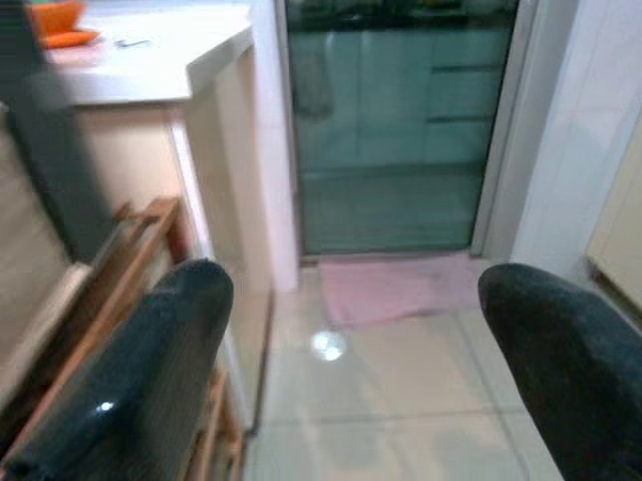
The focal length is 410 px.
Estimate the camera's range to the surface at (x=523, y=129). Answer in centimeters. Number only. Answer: 106.8
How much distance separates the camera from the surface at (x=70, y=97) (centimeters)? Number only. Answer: 43.8
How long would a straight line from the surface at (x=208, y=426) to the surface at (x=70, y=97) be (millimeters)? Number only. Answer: 520
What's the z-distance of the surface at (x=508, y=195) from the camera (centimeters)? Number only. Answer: 117.5
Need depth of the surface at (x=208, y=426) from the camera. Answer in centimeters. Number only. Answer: 66.5
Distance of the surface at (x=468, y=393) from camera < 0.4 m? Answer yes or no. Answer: No.
